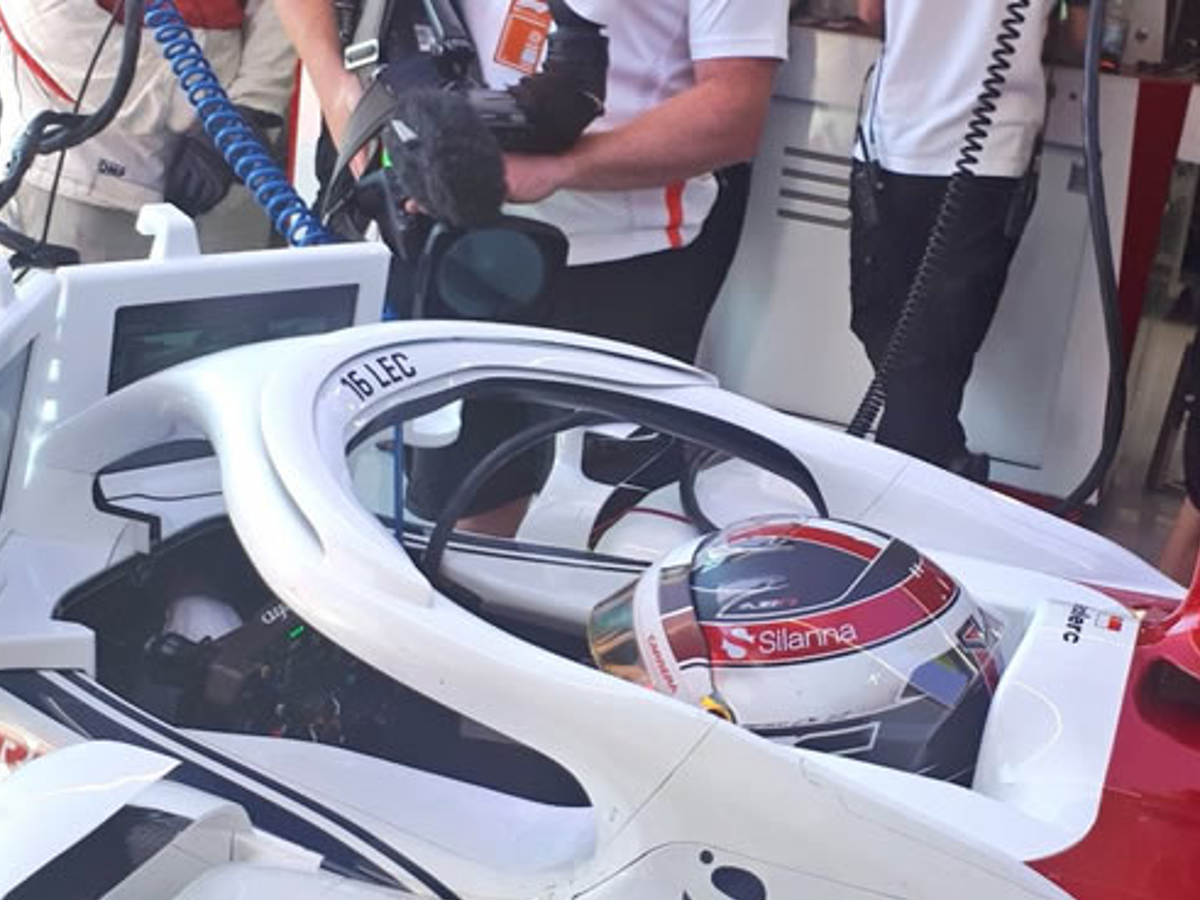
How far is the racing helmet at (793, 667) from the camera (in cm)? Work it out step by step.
Opposite edges: (598, 603), (991, 700)
Actual size ≈ 32.2 cm
Size in pixels = √((991 − 598)² + (700 − 603)²) = 405 px
Focal length ≈ 1660 px
Distance = focal length × actual size ÷ size in pixels = 1660 × 32.2 ÷ 405 = 132.0 cm
